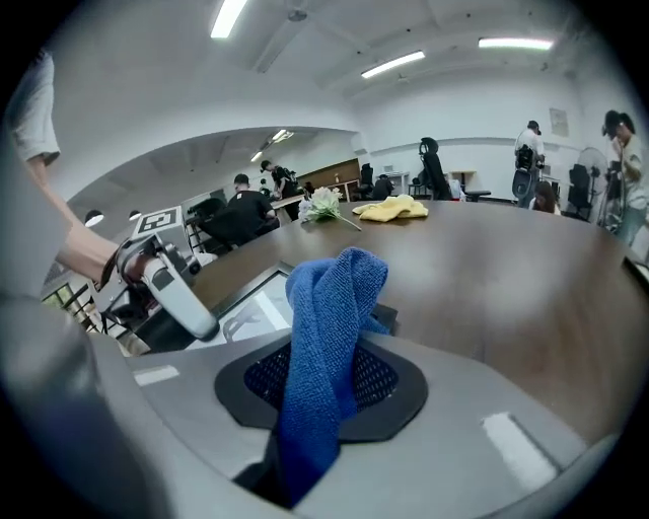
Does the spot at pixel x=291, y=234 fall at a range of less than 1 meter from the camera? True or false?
True
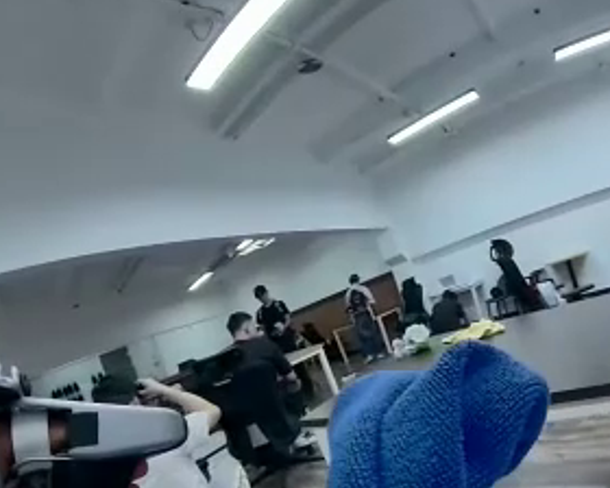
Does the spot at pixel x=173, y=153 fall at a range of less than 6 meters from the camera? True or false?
True
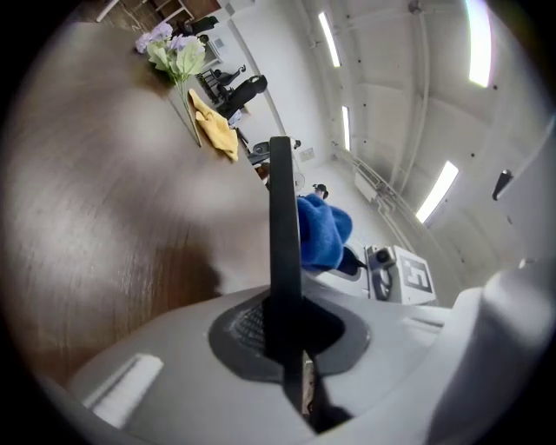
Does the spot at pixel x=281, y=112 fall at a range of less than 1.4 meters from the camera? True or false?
False
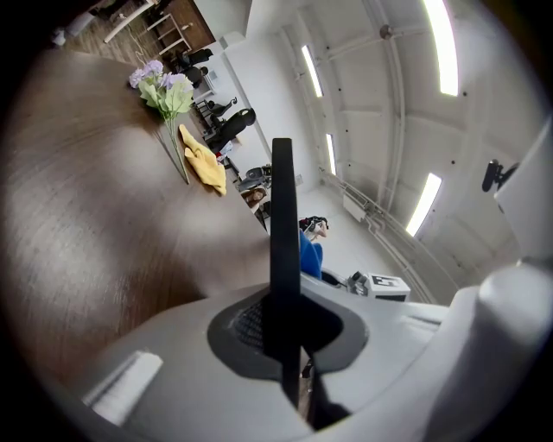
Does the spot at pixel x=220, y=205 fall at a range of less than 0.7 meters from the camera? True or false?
True
